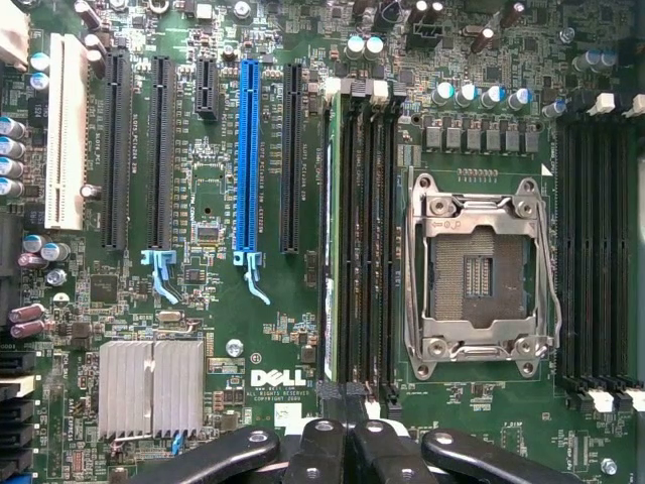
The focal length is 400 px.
Input: Point to a finned heat sink, then give the depth in cm. If it isn't there, say "None".
Output: (150, 389), 18.1 centimeters
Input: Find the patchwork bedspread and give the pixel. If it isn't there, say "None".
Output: None
Input: Estimate the distance that separates the ram located at (329, 232) and point (149, 117). Reply in plain English. If it isn't there, say "None".
Output: 10.2 centimeters
Input: How far apart are point (351, 272) and point (47, 404) in real space, point to point? Reply in plain English.
Output: Approximately 15.5 centimeters.
Input: Point (635, 357) from the silver-framed CPU socket located at (479, 268), distance? Reply in plain English. If it isn't there, say "None".
Output: They're about 9.9 centimeters apart.
Input: please estimate depth for the motherboard located at (263, 332)
Reply in plain English. If it isn't there, say "None".
Output: 19.4 centimeters or so.
